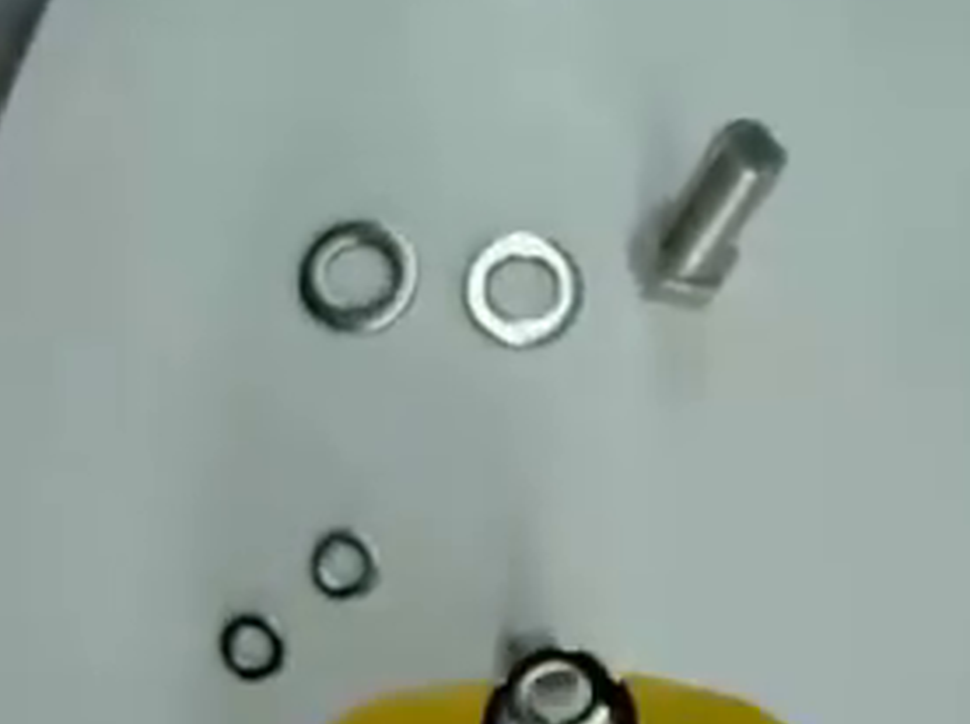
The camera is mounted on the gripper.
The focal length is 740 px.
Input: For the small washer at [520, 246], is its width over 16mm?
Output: yes
